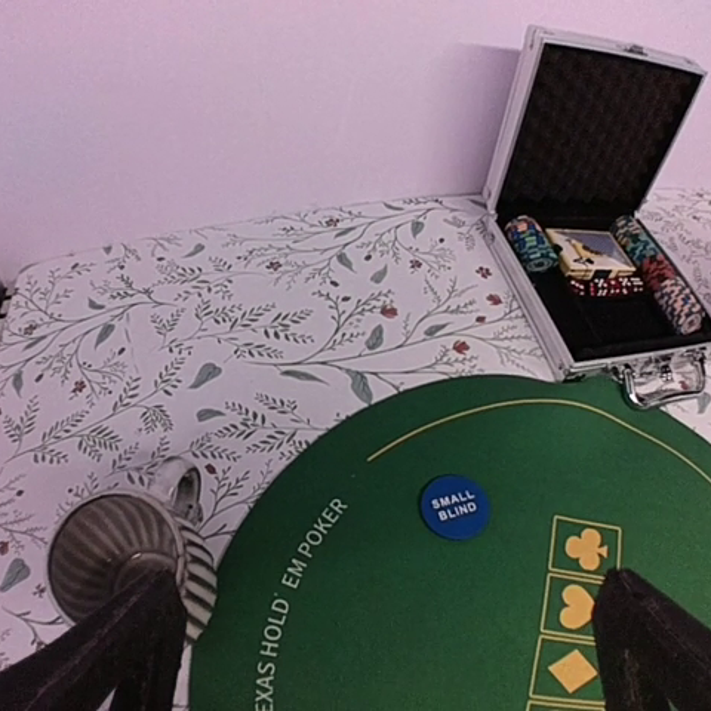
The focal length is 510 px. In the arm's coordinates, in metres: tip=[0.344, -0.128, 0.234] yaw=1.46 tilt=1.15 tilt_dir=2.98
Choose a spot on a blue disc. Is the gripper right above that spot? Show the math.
Blue disc: pixel (456, 507)
Spot straight below the gripper: (356, 671)
Offset right in the image ≈ 0.068 m
Offset up in the image ≈ 0.114 m
Image right, in the arm's axes = (cos(yaw), sin(yaw)) = (cos(1.46), sin(1.46)) = (0.111, 0.994)
Image up, in the arm's axes = (-sin(yaw), cos(yaw)) = (-0.994, 0.111)
Move = offset right × image right + offset up × image up = 0.068 × (0.111, 0.994) + 0.114 × (-0.994, 0.111) = (-0.106, 0.080) m
Target = tip + move = (0.344, -0.128) + (-0.106, 0.080) = (0.238, -0.048) m
Length of the move = √((-0.106)² + 0.080²) = 0.133 m
Lined up (within 0.02 m)? 0.133 ≥ 0.02, so no
